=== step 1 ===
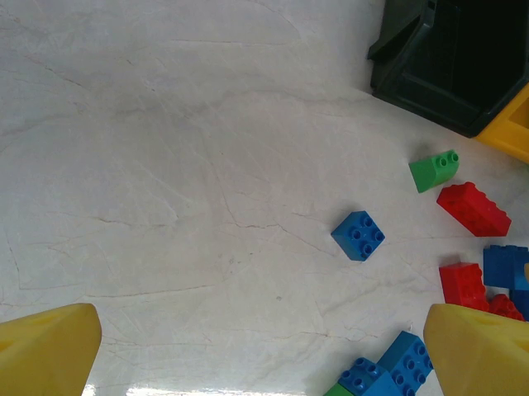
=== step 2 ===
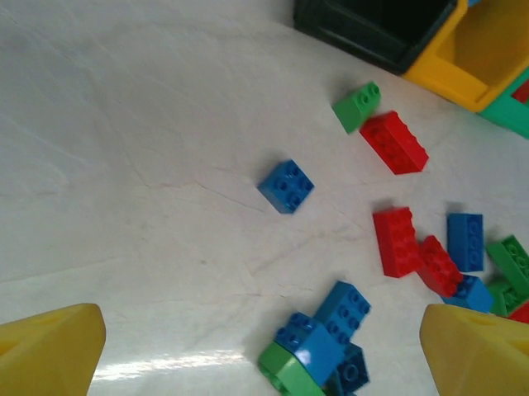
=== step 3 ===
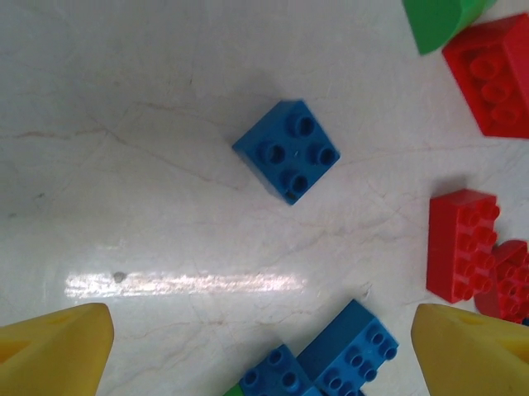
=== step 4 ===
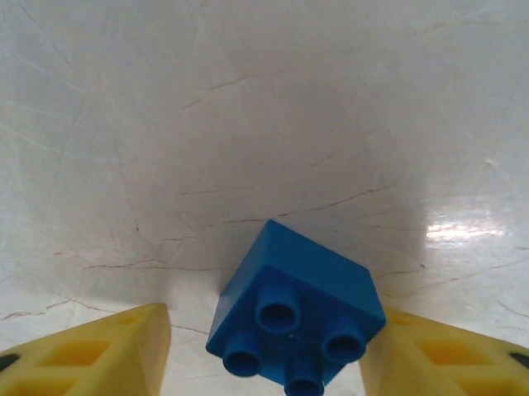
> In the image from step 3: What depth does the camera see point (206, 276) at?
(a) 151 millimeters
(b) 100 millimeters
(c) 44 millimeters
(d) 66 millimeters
a
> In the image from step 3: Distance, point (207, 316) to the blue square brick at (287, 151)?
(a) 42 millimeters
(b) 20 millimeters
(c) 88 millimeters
c
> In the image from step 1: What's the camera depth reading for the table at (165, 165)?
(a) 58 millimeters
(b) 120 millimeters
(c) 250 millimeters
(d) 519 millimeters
c
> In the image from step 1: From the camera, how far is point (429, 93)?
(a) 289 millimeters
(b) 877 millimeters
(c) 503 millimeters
a
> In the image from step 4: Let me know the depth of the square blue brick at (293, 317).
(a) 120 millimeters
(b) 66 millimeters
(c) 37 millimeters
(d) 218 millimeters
b
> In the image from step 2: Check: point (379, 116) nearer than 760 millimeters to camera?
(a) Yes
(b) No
a
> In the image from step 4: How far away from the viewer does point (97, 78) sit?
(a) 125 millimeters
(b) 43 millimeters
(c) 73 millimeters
c
